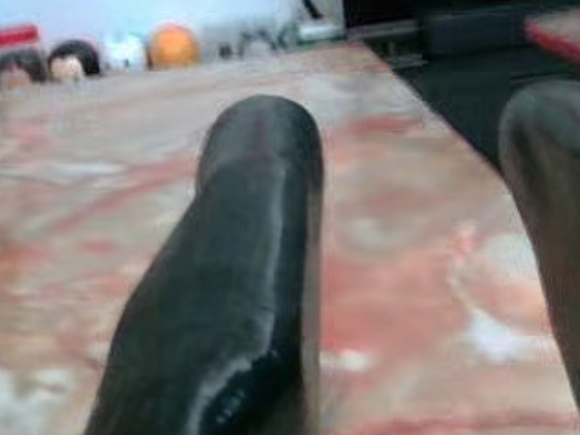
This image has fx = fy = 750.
> Looking at this photo, what's the depth of the point at 112,210? A rough figure will do.
~20 inches
> Looking at this photo, what's the depth of the point at 366,129? A rough figure will do.
~25 inches
> Looking at this photo, what's the depth of the point at 217,133? A rough figure will do.
~4 inches
